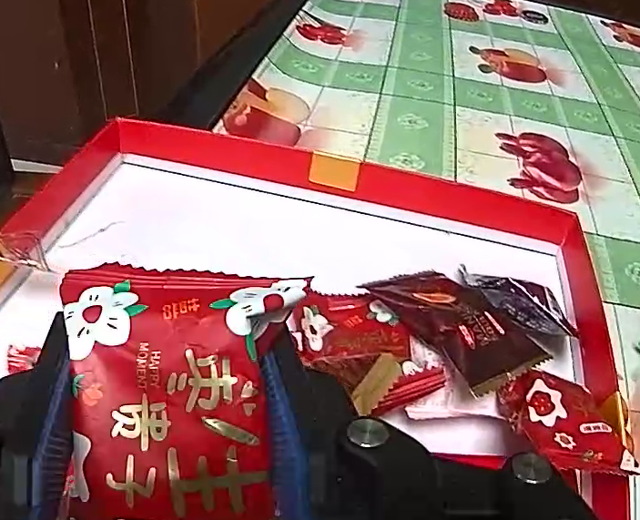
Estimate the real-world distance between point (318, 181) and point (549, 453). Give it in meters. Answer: 0.183 m.
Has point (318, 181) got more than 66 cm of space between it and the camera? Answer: Nope.
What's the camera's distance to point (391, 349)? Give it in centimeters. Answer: 18.2 cm.
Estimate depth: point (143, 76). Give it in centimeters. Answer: 149.4 cm.
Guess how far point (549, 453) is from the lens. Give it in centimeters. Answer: 15.5 cm.
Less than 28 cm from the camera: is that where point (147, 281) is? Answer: Yep.
